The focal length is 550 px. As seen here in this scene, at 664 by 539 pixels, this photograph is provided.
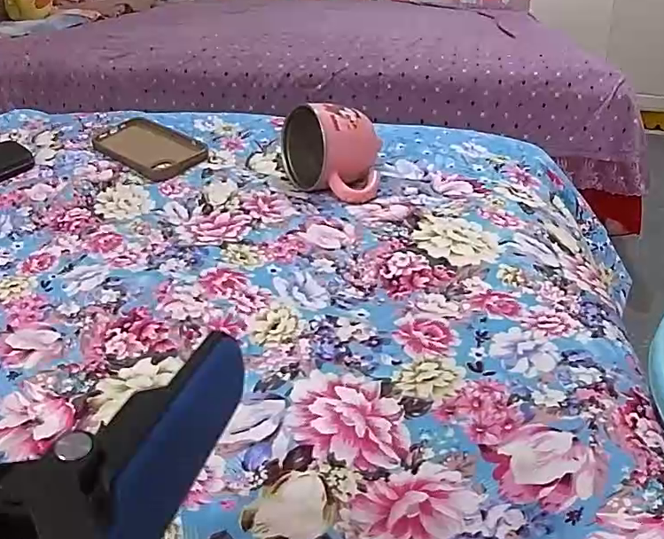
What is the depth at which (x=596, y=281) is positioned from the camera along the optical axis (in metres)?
0.358

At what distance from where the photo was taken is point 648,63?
7.051ft

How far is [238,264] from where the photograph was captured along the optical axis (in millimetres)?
390

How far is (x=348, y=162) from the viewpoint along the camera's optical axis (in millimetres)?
469

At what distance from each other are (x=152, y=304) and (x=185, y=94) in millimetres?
942

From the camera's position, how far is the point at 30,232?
0.426 metres

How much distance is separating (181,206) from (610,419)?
37.6 centimetres

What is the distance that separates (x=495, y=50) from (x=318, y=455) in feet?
3.901

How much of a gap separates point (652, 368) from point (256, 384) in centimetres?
21.6

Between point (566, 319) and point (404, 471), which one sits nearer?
point (404, 471)

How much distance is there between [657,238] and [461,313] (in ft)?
4.514

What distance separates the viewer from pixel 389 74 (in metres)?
1.086

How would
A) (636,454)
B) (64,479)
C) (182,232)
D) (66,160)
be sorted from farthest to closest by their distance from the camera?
1. (66,160)
2. (182,232)
3. (636,454)
4. (64,479)

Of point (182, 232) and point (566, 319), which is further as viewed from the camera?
point (182, 232)

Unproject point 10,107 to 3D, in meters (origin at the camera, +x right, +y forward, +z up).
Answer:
(-0.909, 1.266, 0.377)

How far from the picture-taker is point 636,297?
1160mm

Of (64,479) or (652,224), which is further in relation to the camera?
(652,224)

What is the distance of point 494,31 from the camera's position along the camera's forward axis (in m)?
1.529

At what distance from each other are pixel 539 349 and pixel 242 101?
39.49 inches

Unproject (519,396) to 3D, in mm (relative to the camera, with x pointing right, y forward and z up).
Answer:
(92, 261, -67)

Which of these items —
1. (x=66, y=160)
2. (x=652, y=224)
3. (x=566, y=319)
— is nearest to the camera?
(x=566, y=319)

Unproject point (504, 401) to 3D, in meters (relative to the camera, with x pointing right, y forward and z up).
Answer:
(0.083, 0.259, -0.068)

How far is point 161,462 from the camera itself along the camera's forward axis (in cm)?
8.6
